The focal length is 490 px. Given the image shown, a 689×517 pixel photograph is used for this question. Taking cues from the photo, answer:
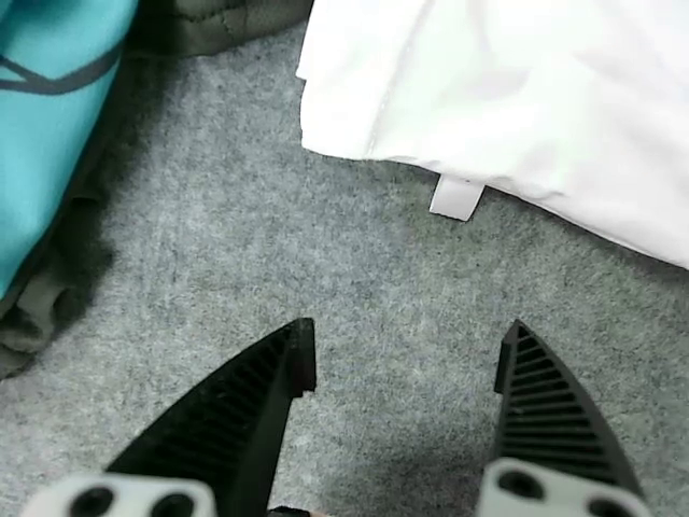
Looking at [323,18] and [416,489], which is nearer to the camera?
[323,18]

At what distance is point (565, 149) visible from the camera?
14.8 centimetres

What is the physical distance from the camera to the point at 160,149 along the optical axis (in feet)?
0.56

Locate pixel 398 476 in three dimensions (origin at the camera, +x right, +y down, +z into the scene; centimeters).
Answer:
(2.7, 9.3, 20.4)

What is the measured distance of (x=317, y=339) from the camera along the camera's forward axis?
18.8cm

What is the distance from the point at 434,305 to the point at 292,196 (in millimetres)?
66

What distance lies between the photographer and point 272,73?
0.16m

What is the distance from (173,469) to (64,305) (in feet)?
0.38

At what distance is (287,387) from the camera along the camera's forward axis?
0.12 m

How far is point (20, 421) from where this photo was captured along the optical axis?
208 mm

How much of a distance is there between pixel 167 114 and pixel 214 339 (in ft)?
0.28

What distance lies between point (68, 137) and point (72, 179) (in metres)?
0.02

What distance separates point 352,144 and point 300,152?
0.095 feet

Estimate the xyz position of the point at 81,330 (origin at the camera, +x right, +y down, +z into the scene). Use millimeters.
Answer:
(-99, 30, 192)

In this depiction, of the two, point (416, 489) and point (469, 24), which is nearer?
point (469, 24)

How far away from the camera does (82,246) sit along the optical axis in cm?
18.2

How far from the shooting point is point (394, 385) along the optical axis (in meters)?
0.19

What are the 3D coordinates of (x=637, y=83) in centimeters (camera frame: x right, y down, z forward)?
(9.0, -5.0, 14.5)

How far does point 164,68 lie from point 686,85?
16.1cm

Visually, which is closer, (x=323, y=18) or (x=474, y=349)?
(x=323, y=18)

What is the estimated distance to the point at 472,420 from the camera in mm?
196
